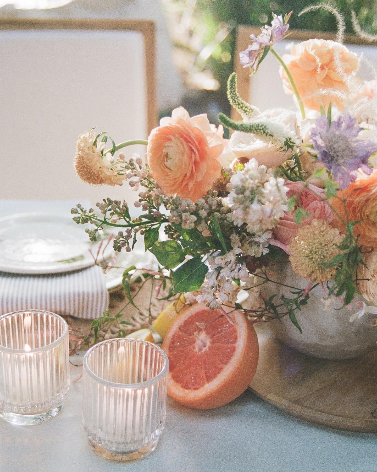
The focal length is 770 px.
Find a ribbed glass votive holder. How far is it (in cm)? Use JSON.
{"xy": [124, 397], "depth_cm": 62.6}
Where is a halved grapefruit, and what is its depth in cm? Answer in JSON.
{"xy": [210, 357], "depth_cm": 70.9}
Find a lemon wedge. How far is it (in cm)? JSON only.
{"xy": [169, 316], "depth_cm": 78.5}
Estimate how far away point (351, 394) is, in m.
0.722
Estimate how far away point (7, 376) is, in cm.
66.2
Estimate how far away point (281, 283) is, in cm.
72.1
